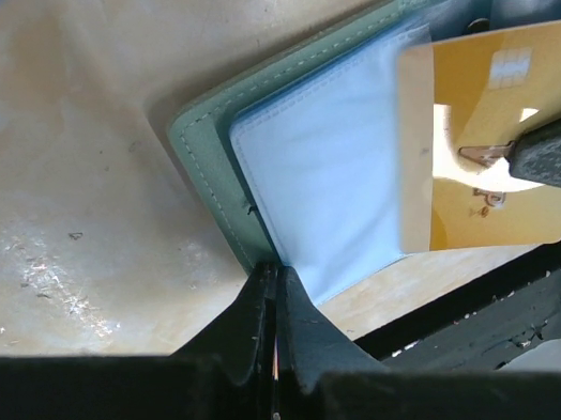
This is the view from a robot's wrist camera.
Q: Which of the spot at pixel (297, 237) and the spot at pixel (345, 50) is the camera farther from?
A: The spot at pixel (297, 237).
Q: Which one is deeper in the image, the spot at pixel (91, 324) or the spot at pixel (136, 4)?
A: The spot at pixel (91, 324).
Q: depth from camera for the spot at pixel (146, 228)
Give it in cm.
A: Approximately 12.0 centimetres.
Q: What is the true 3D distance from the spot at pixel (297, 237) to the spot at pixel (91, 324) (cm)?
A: Approximately 6.7 centimetres.
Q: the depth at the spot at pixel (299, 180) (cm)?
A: Approximately 12.1 centimetres.
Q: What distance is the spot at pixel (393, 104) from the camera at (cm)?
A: Approximately 11.8 centimetres.
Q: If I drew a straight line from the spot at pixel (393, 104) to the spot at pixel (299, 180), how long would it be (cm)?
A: Approximately 3.1 centimetres.
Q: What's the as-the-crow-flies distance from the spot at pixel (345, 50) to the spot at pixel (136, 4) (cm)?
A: Approximately 4.6 centimetres.
